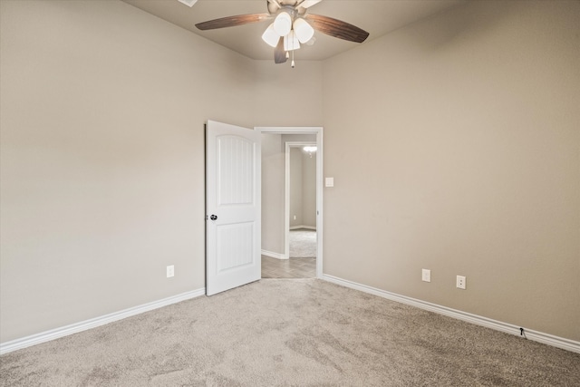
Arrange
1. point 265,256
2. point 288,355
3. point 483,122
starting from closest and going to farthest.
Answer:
1. point 288,355
2. point 483,122
3. point 265,256

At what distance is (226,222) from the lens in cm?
335

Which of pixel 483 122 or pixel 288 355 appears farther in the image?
pixel 483 122

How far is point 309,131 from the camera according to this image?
3752 mm

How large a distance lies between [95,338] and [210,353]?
1.04 meters

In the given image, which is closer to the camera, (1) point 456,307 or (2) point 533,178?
(2) point 533,178

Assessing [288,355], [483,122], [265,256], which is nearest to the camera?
[288,355]

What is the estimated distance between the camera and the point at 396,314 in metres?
2.68

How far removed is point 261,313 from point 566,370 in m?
2.36

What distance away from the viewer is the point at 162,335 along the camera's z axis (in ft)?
7.48

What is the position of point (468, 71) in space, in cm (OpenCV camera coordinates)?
(169, -115, 253)

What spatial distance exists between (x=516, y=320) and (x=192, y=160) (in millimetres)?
3514

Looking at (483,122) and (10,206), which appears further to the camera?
(483,122)

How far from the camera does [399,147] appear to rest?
3.03 metres

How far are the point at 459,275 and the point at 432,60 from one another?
2.19m

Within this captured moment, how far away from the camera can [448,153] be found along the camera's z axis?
105 inches

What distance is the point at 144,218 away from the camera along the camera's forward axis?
108 inches

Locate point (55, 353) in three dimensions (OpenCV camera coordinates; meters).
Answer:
(-1.77, 1.21, 2.03)

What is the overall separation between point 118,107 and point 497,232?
3690 mm

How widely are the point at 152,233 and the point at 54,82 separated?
5.08 ft

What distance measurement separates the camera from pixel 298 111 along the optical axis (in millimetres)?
3746

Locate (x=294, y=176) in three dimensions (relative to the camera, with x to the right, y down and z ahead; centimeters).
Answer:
(16, -56, 877)

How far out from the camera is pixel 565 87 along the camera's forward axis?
2086 millimetres
